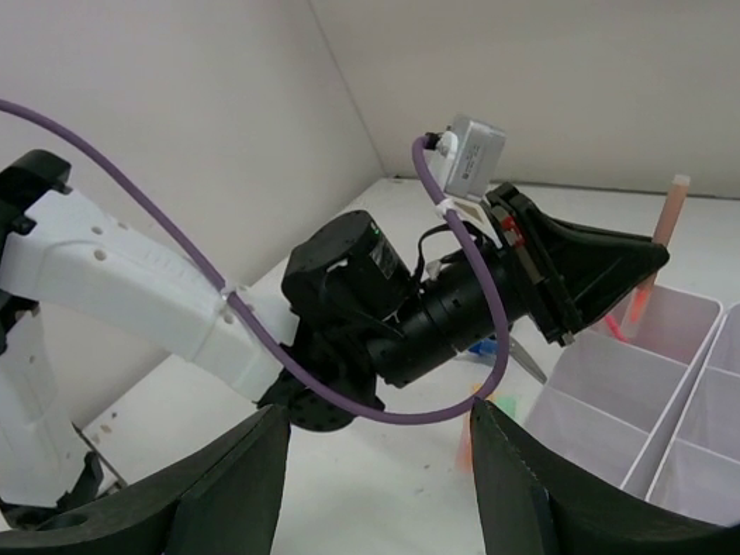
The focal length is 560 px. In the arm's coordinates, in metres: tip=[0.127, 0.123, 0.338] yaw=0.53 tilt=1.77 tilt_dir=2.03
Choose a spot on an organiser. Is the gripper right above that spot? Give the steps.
Organiser: at (733, 409)
Going straight down, the gripper lands: below the image
Offset right in the image ≈ 0.165 m
Offset up in the image ≈ 0.167 m
Image right, in the arm's axes = (cos(yaw), sin(yaw)) = (cos(0.53), sin(0.53)) = (0.863, 0.506)
Image up, in the arm's axes = (-sin(yaw), cos(yaw)) = (-0.506, 0.863)
Move = offset right × image right + offset up × image up = 0.165 × (0.863, 0.506) + 0.167 × (-0.506, 0.863) = (0.058, 0.228) m
Target = tip + move = (0.127, 0.123) + (0.058, 0.228) = (0.185, 0.351) m
Length of the move = √(0.058² + 0.228²) = 0.235 m
Lined up (within 0.02 m)? 0.235 ≥ 0.02, so no
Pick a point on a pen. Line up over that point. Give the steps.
Pen: at (667, 226)
Going straight down, the gripper lands: below the image
Offset right in the image ≈ 0.155 m
Offset up in the image ≈ 0.238 m
Image right, in the arm's axes = (cos(yaw), sin(yaw)) = (cos(0.53), sin(0.53)) = (0.863, 0.506)
Image up, in the arm's axes = (-sin(yaw), cos(yaw)) = (-0.506, 0.863)
Move = offset right × image right + offset up × image up = 0.155 × (0.863, 0.506) + 0.238 × (-0.506, 0.863) = (0.013, 0.284) m
Target = tip + move = (0.127, 0.123) + (0.013, 0.284) = (0.140, 0.407) m
Length of the move = √(0.013² + 0.284²) = 0.284 m
Lined up already (within 0.02 m)? 0.284 ≥ 0.02, so no
